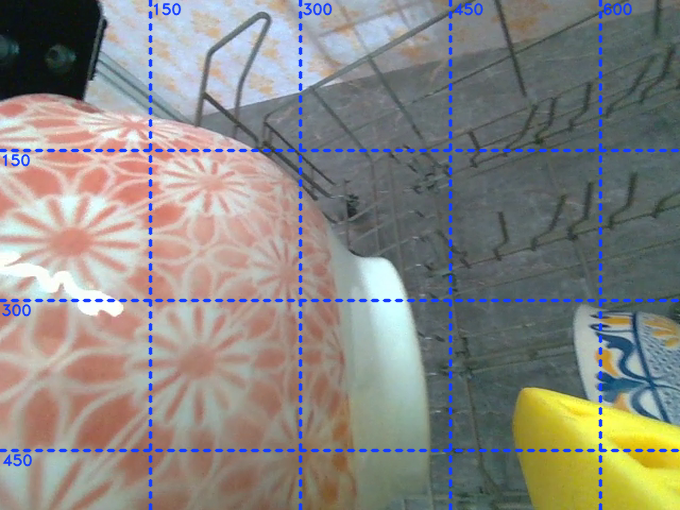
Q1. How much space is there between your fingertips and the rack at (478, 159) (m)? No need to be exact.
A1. 0.41

